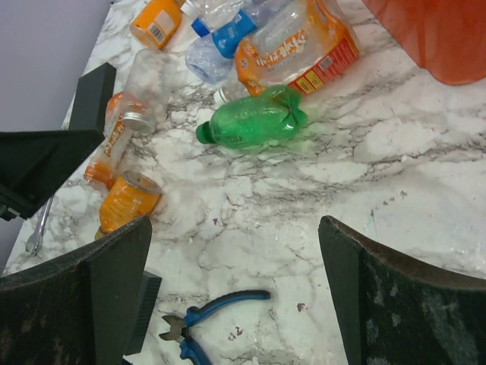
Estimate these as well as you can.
If a level laser beam moves upward across the image from its bottom, which of the blue-capped bottle at <209, 56> or the green bottle at <252, 121> does it cross first?
Options: the green bottle | the blue-capped bottle
-> the green bottle
In pixel coordinates where y counts downward from the top row, which of the blue-capped bottle at <209, 56> or the green bottle at <252, 121> has the smaller y value?
Options: the blue-capped bottle | the green bottle
-> the blue-capped bottle
If the gripper sweeps from the far right of the camera view to the far left, does it pass the blue-capped bottle at <209, 56> after or before passing its current position?
Options: before | after
-> after
Suppose two grippers wait at opposite side edges of the image. Which one, right or left, has the longer reach to the orange bin at <439, 32>?
Options: left | right
-> left
